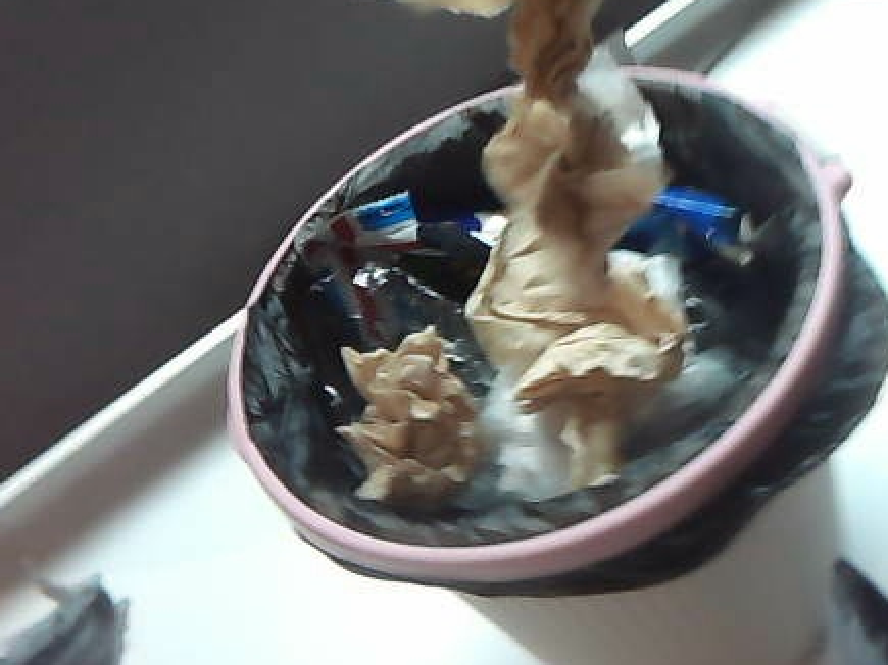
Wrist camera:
Q: Please say if the black liner seen at (723, 151) is on the left or right of the tool.
A: right
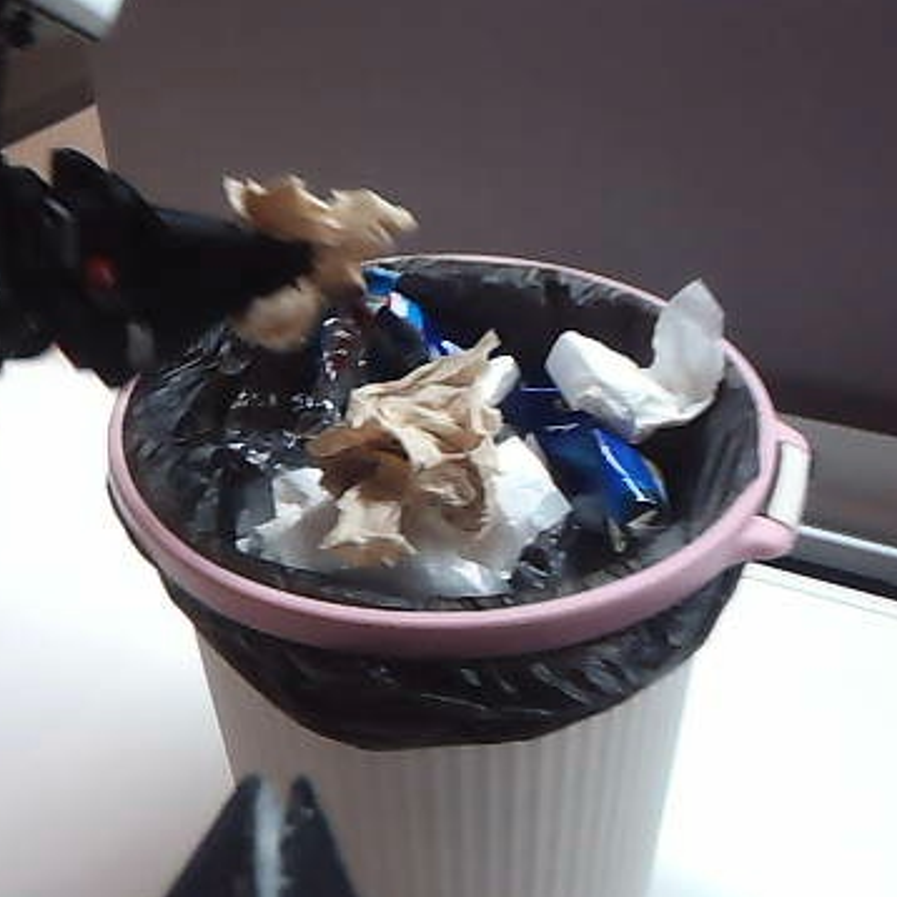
Q: Please say if the black liner is on the left or right of the tool.
A: left
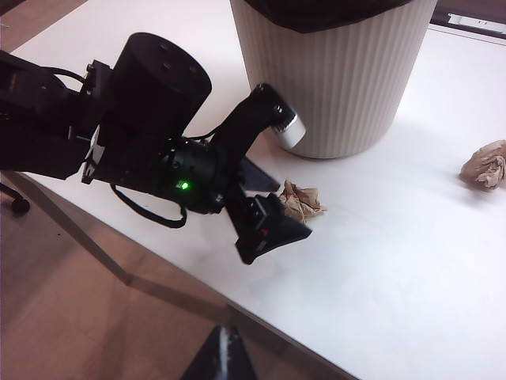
Q: Please say if the paper seen at (301, 202) is on the left or right of the tool.
A: right
